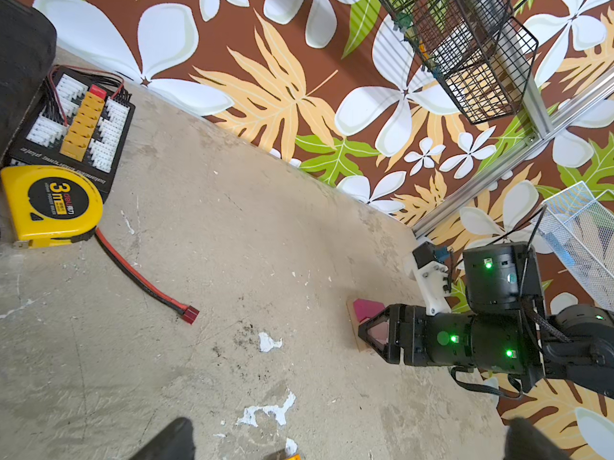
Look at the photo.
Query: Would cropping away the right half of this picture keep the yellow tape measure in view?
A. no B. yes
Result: B. yes
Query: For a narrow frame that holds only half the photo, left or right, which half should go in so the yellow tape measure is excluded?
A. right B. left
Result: A. right
